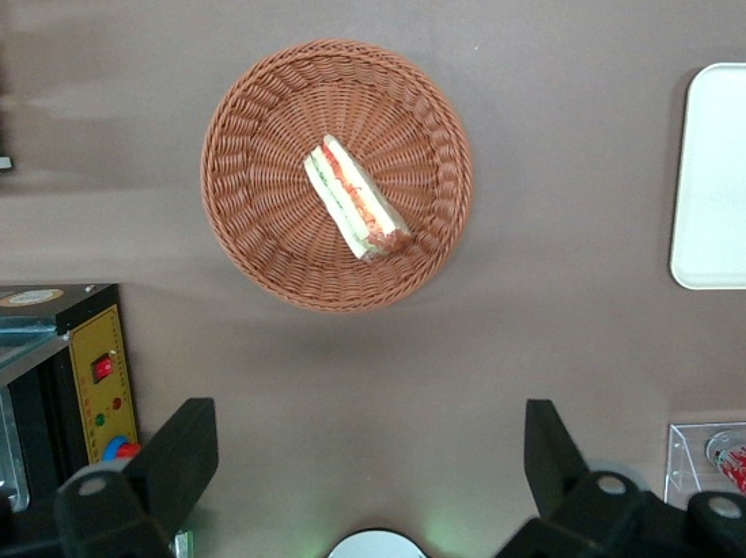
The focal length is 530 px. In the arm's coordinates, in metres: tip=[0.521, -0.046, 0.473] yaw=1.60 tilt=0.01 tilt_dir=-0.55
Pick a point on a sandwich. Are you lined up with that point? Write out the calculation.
Sandwich: pixel (373, 228)
Where the gripper would land: (402, 224)
Offset right in the picture ≈ -0.028 m
Offset up in the picture ≈ 0.001 m
Picture right, in the arm's axes = (cos(yaw), sin(yaw)) = (cos(1.60), sin(1.60)) = (-0.029, 1.000)
Picture up, in the arm's axes = (-sin(yaw), cos(yaw)) = (-1.000, -0.029)
Move = offset right · picture right + offset up · picture up = -0.028 · (-0.029, 1.000) + 0.001 · (-1.000, -0.029) = (0.000, -0.028) m
Goal = tip + move = (0.521, -0.046) + (0.000, -0.028) = (0.521, -0.074) m
Distance to move = √(0.000² + (-0.028)²) = 0.028 m
Lined up (within 0.02 m)? 0.028 ≥ 0.02, so no
